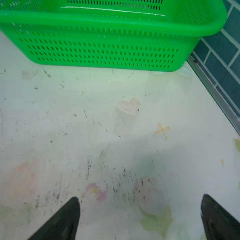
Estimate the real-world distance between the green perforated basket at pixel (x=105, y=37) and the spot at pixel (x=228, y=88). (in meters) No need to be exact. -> Approx. 0.27 meters
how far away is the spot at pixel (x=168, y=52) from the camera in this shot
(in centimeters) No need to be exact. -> Approx. 22 centimeters
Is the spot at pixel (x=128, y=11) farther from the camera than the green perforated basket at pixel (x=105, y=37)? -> Yes
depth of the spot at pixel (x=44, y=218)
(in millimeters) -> Approx. 165 millimeters
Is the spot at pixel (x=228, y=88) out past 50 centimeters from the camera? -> No
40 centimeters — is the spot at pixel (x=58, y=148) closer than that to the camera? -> Yes
